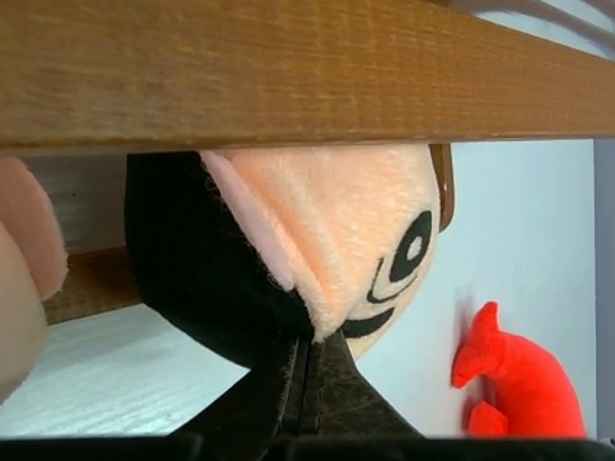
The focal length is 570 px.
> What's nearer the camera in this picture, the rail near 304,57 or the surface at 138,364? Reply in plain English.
It's the rail near 304,57.
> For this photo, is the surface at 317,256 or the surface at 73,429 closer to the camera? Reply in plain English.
The surface at 317,256.
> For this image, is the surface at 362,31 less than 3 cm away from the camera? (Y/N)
N.
